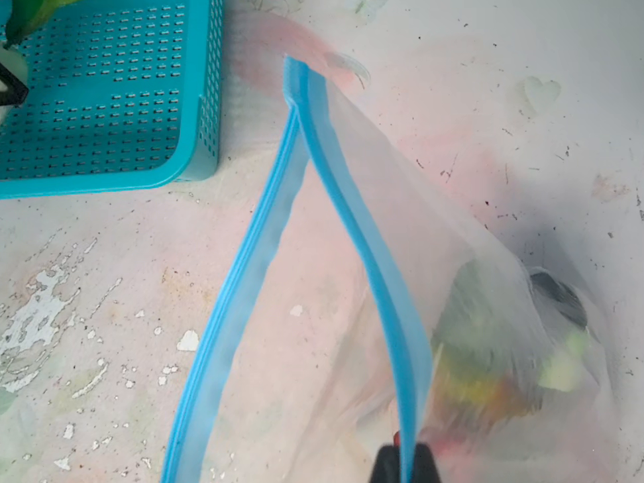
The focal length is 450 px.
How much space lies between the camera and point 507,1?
15.96 inches

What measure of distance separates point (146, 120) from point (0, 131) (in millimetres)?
159

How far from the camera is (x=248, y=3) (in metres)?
0.475

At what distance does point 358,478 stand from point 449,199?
23.0 centimetres

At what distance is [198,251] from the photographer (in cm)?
44.5

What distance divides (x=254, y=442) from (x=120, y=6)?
43.7cm

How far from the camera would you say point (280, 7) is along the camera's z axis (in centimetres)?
46.5

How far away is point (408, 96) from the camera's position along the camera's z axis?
0.416m

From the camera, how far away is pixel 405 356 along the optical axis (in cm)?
9.0

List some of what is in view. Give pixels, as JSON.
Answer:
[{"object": "light blue zipper", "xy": [372, 244]}]

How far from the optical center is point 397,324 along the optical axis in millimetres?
90

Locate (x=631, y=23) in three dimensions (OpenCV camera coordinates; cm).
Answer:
(29.3, -19.3, 37.2)

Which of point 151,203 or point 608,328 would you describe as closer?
point 608,328

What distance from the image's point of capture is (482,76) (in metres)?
0.401

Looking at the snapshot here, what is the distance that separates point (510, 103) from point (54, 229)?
0.454 metres

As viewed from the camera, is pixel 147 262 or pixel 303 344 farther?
pixel 147 262

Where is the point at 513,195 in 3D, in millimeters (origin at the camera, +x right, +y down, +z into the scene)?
(173, -37, 378)

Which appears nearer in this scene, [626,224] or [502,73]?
[626,224]
